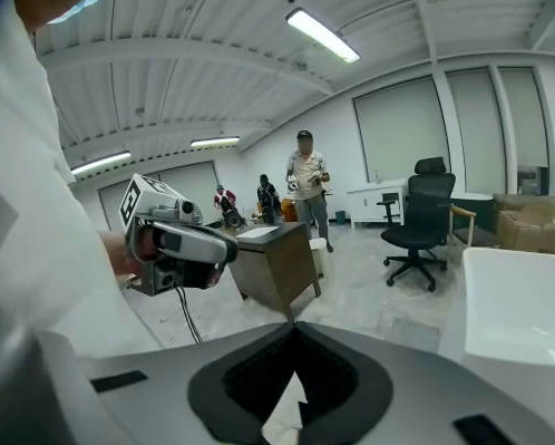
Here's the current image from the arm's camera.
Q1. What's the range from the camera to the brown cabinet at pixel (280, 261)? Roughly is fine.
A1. Around 1.2 m.

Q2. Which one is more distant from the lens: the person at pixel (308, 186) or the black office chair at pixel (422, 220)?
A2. The person.

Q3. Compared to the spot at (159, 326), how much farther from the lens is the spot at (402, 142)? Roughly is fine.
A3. Around 0.9 m.

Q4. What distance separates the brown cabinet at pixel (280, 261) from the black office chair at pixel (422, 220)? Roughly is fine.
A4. Around 1.5 m.

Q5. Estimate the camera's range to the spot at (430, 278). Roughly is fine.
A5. Around 1.0 m.

